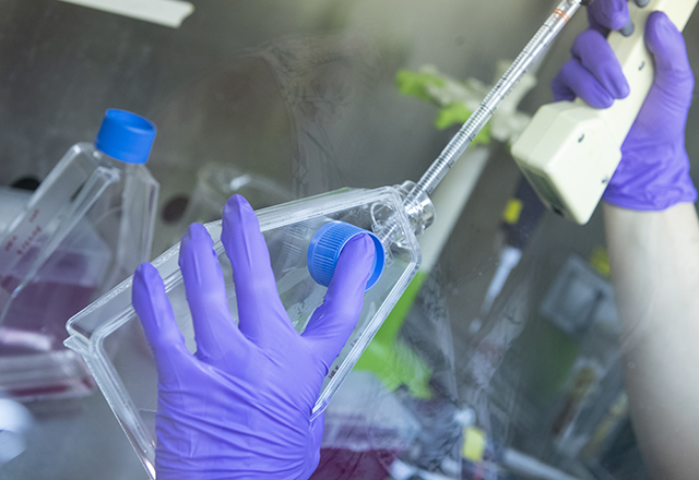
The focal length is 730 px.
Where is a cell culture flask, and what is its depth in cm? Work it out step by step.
Location: (292, 285)
Edges: (95, 373), (413, 219)
Size in the image = sqrt((413 - 95)^2 + (373 - 219)^2) = 353 px
Real size: about 17.1 cm
Depth = focal length * real size / size in the image = 730 * 17.1 / 353 = 35.4 cm
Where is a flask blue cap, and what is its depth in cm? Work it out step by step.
Location: (334, 247)
Edges: (308, 250), (384, 253)
Size in the image = sqrt((384 - 308)^2 + (253 - 250)^2) = 76 px
Real size: about 3.6 cm
Depth = focal length * real size / size in the image = 730 * 3.6 / 76 = 34.6 cm
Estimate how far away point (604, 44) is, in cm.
40.8
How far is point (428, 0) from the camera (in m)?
0.51
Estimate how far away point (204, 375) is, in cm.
31.3
